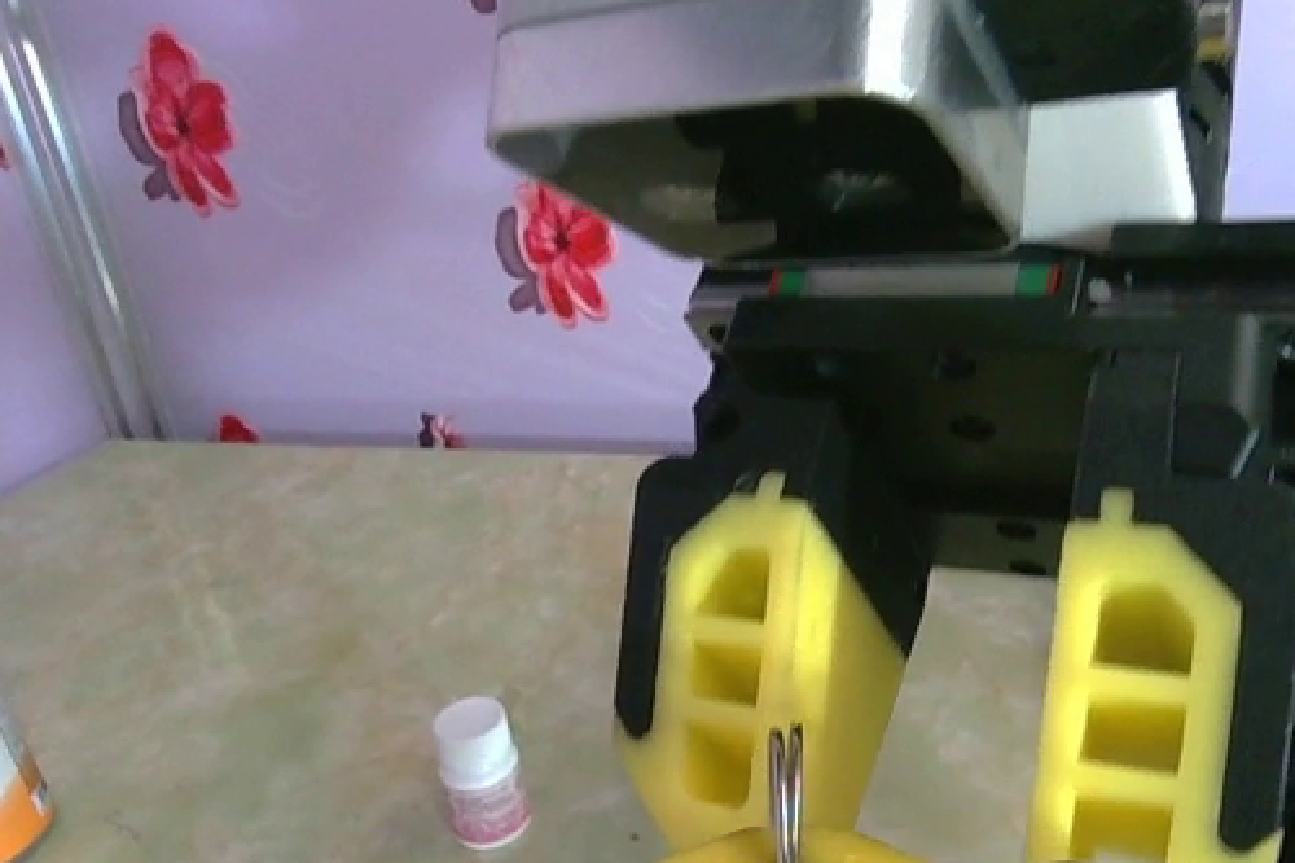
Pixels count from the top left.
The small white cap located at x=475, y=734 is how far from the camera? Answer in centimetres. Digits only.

36.0

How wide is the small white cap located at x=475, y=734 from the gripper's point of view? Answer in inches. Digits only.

1.0

